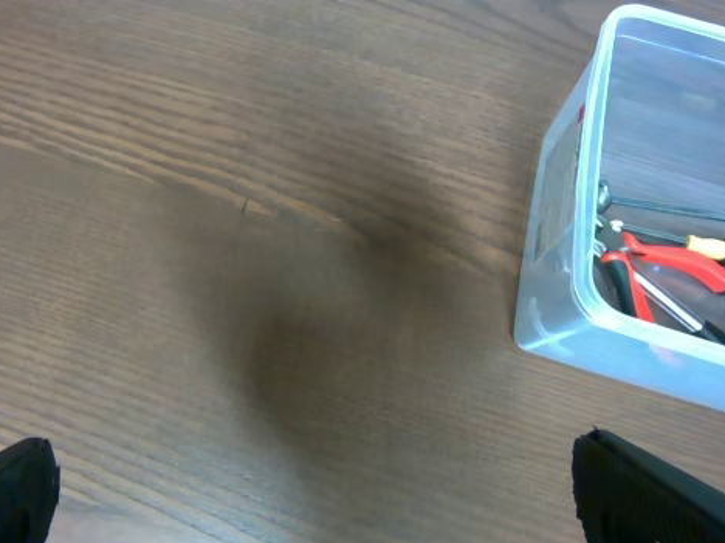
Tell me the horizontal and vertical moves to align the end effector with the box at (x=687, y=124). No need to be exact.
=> The lateral and vertical move bringing the gripper in line with the box at (x=687, y=124) is 22 cm to the right and 2 cm up.
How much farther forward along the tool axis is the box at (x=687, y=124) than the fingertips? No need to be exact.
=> The fingertips would come level with the box at (x=687, y=124) after a forward move of 25 cm.
